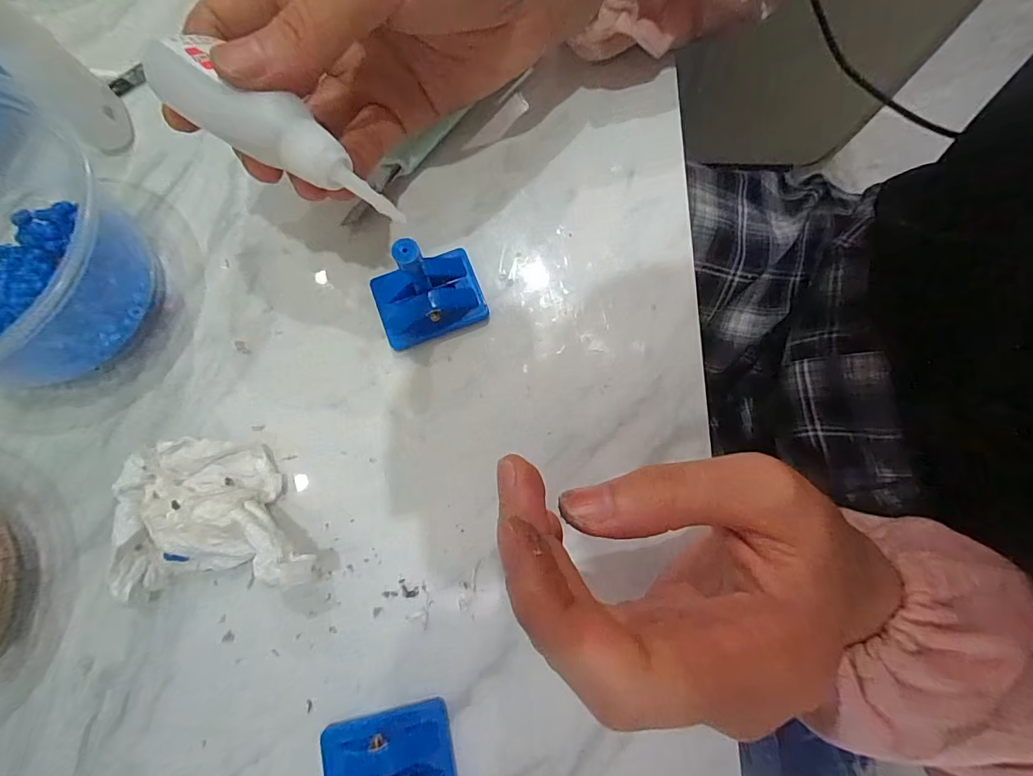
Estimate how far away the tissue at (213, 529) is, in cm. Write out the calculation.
Opposite edges: (112, 561), (316, 560)
Physical size ≈ 7.6 cm
Apparent size = √((316 − 112)² + (561 − 560)²) = 204 px
Focal length ≈ 460 px
Distance = focal length × physical size / apparent size = 460 × 7.6 / 204 = 17.1 cm
